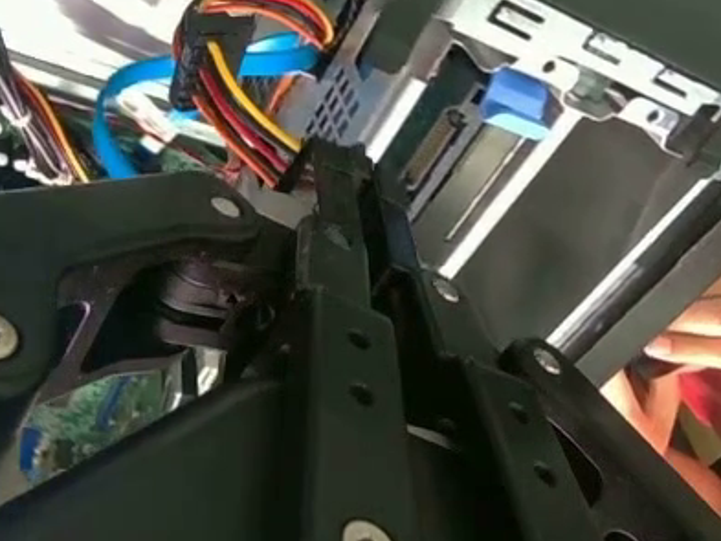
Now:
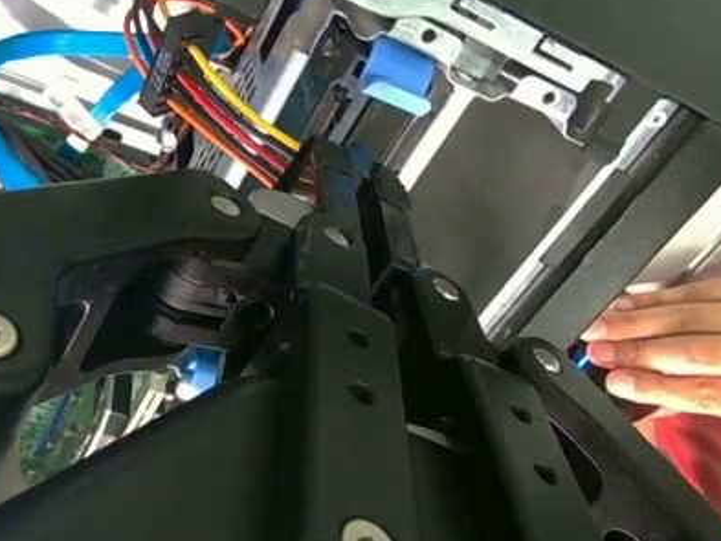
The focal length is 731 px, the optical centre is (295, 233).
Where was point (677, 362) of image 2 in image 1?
[710, 325]
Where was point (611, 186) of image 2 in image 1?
[707, 195]
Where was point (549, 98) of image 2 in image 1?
[653, 116]
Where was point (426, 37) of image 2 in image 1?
[546, 68]
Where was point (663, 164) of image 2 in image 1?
out of view
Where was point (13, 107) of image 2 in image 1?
[76, 105]
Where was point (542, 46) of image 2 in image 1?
[661, 76]
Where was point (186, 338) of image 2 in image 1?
on the gripper
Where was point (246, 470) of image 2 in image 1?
on the gripper
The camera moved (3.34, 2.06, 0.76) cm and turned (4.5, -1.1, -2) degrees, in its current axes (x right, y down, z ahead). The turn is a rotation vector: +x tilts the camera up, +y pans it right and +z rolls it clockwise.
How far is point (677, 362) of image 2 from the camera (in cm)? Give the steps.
In image 1: (710, 325)
Lens distortion: small
Without the rotation = (710, 325) rotated by (-4.5, 1.1, 2) degrees = (730, 401)
Disparity in x = 730 - 677 = 53 px
Pixels from centre = 730 - 295 = 435 px
Depth = (focal length · move right - pixels from centre · move ahead) / disparity = (731 · 3.34 - 435 · 0.76) / 53 = (2441.54 - 330.6) / 53 = 2110.94 / 53 = 39.8 cm
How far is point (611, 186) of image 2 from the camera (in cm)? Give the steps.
In image 1: (707, 195)
Lens distortion: small
Without the rotation = (707, 195) rotated by (-4.5, 1.1, 2) degrees = (726, 267)
Disparity in x = 726 - 611 = 115 px
Pixels from centre = 726 - 295 = 431 px
Depth = (focal length · move right - pixels from centre · move ahead) / disparity = (731 · 3.34 - 431 · 0.76) / 115 = (2441.54 - 327.56) / 115 = 2113.98 / 115 = 18.4 cm
